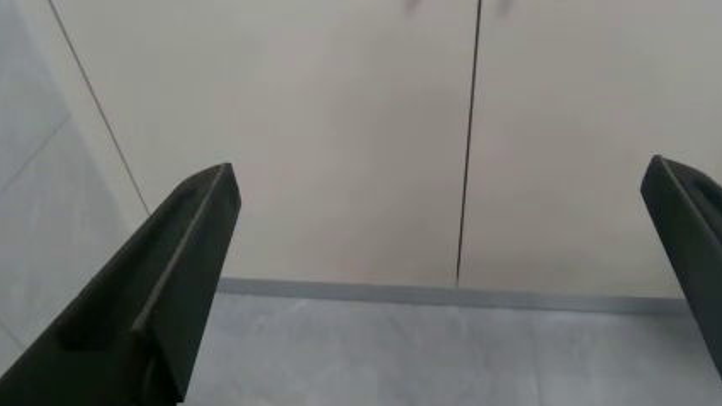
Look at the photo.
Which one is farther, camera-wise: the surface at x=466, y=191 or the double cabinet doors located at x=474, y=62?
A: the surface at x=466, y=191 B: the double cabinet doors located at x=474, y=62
A: the surface at x=466, y=191
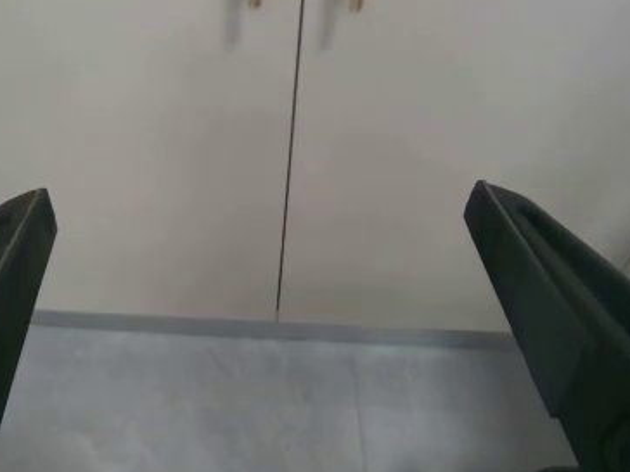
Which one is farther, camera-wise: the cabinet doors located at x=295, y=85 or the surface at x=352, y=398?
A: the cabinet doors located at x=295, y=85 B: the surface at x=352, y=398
B: the surface at x=352, y=398
